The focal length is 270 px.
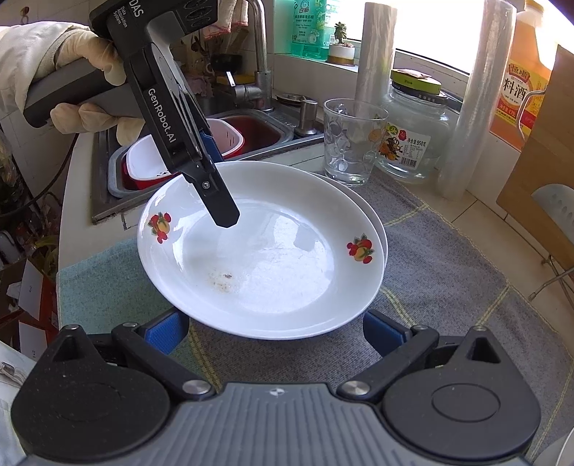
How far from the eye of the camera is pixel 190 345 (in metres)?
0.180

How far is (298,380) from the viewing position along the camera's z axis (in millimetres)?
167

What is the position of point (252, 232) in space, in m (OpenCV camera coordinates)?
(-0.025, -0.001, 0.192)

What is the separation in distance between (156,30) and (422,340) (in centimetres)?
23.8

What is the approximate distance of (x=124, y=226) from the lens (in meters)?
0.281

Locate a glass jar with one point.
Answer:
[413,136]

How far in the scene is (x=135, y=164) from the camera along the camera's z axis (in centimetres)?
42.0

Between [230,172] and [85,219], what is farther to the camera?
[85,219]

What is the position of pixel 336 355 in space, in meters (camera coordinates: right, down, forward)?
(0.037, 0.088, 0.180)

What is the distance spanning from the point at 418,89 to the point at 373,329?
0.311 metres

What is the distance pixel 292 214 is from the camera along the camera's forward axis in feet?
0.692

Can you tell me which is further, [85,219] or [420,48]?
[420,48]

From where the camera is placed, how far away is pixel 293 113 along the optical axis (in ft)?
1.758

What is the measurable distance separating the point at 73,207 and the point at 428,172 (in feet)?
1.724

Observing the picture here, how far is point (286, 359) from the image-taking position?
0.178 m

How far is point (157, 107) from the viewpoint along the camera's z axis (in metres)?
0.118

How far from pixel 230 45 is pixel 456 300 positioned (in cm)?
89.7

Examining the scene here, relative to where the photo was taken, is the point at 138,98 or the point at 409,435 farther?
the point at 138,98
